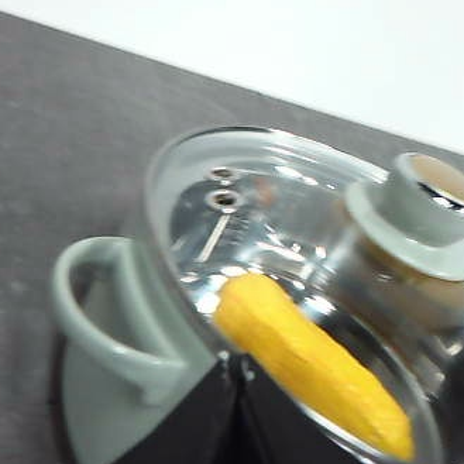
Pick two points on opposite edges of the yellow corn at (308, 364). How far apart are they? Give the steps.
Real size ≈ 12.8 cm
Edge pixels: (224, 285), (408, 458)
Apparent size = √((408 - 224)² + (458 - 285)²) = 253 px
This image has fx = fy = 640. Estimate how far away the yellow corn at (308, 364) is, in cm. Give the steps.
Distance = focal length · real size / apparent size = 640 · 12.8 / 253 = 32.4 cm
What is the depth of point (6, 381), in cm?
34.2
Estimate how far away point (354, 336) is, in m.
0.390
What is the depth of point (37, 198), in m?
0.473
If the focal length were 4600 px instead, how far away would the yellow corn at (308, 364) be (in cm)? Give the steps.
Distance = focal length · real size / apparent size = 4600 · 12.8 / 253 = 232.7 cm
